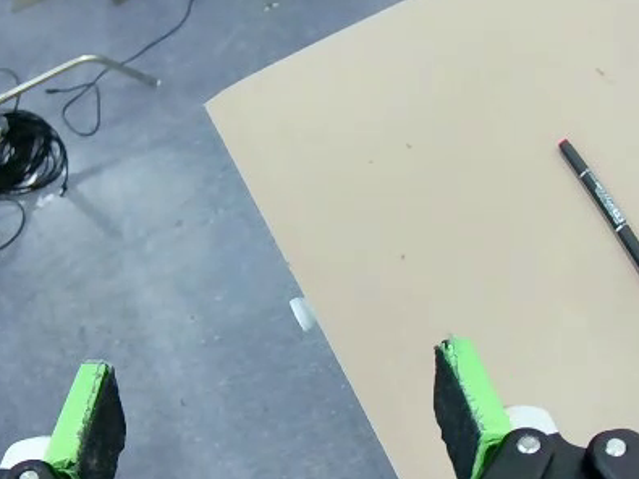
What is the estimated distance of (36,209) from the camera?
1.61m

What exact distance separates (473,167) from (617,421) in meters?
0.22

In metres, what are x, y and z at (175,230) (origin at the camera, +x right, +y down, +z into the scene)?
(-0.377, -0.022, 1.507)

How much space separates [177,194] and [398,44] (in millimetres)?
1143

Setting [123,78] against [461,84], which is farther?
[123,78]

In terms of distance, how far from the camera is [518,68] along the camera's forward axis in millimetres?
479

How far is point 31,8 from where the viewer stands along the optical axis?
2.04m

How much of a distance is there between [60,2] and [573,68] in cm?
212.9

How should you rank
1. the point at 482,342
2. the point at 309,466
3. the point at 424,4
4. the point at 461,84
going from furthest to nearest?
1. the point at 309,466
2. the point at 424,4
3. the point at 461,84
4. the point at 482,342

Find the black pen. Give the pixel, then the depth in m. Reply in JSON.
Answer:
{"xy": [607, 209], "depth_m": 0.406}

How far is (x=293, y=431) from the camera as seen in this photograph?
1.26 m

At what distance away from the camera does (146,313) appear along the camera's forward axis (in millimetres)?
1425

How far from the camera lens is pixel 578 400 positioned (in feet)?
1.19

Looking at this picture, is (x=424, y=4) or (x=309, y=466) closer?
(x=424, y=4)

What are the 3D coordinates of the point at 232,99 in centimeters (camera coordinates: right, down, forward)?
(-7.7, -12.6, 51.2)

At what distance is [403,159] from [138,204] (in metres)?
1.24

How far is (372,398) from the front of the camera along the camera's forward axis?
38.9 centimetres

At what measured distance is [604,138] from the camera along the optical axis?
439 millimetres
